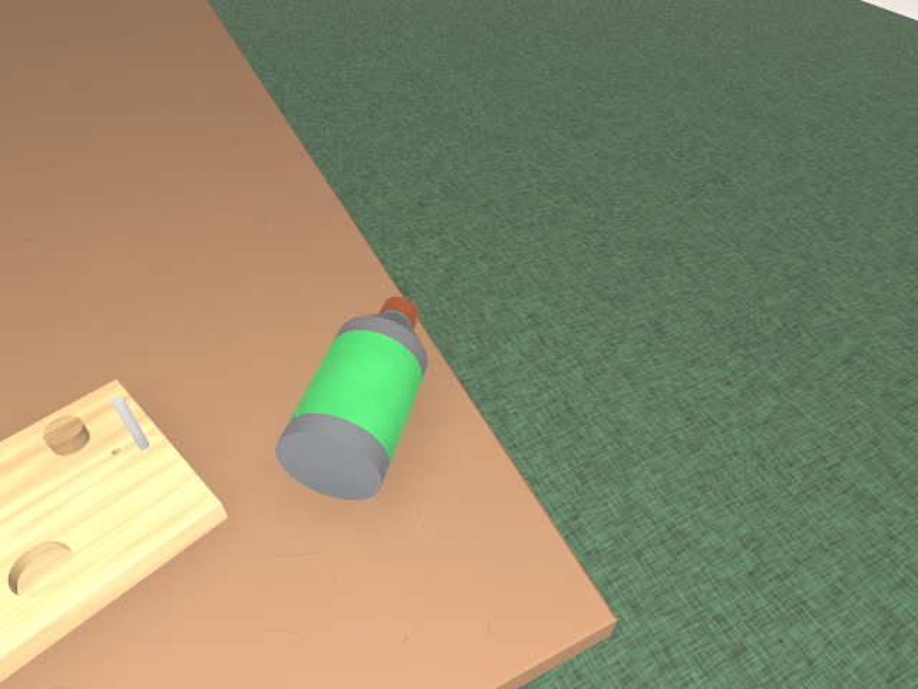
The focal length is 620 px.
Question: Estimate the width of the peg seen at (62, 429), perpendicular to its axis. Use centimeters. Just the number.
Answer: 2.4

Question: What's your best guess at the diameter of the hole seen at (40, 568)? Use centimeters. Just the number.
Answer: 3.3

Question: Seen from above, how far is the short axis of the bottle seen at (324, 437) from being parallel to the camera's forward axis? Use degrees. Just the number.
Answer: 76

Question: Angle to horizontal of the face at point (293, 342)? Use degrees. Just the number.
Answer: 0

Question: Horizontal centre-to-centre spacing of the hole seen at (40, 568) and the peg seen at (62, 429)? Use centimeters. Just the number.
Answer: 9.0

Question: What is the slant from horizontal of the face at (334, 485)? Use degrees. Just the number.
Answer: 90

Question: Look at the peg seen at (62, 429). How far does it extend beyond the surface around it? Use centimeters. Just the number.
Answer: 1.2

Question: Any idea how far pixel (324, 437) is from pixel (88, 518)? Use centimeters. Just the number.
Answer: 15.6

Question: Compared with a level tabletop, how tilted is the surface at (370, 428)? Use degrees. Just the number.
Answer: 43

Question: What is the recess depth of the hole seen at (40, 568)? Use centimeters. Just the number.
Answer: 1.0

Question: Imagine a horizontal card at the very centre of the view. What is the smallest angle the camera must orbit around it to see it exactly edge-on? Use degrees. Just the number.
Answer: 46

